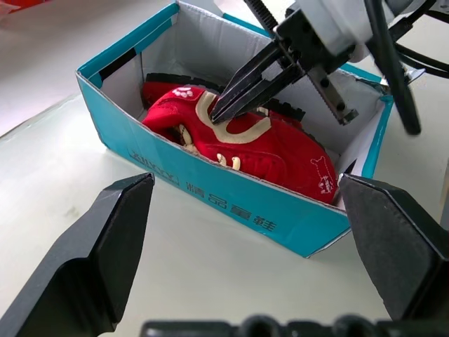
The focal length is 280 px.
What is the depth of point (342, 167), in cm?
24.2
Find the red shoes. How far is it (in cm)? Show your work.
Location: (280, 151)
Opposite edges: (152, 103), (334, 171)
Apparent size = √((334 - 152)² + (171 - 103)²) = 194 px
Real size ≈ 15.7 cm
Depth = focal length · real size / apparent size = 280 · 15.7 / 194 = 22.7 cm
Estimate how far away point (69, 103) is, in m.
0.255
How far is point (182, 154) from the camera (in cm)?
18.1
